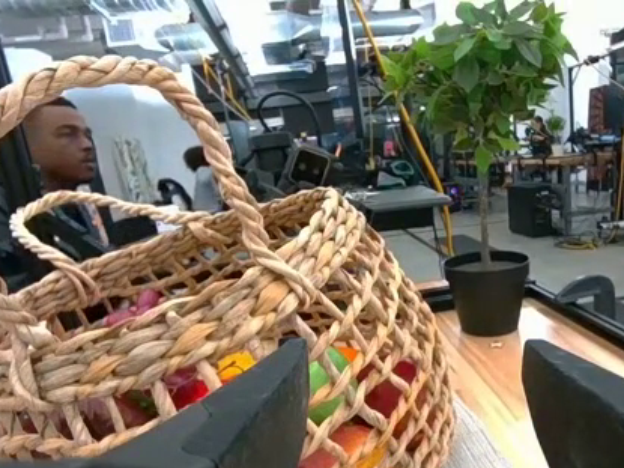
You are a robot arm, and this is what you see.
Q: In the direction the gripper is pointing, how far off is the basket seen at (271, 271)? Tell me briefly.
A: 127mm ahead.
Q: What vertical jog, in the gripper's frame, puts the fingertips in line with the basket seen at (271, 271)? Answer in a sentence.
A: Move the gripper 27mm down.
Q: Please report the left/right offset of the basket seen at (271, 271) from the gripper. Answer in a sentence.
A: My estimate is 62mm left.
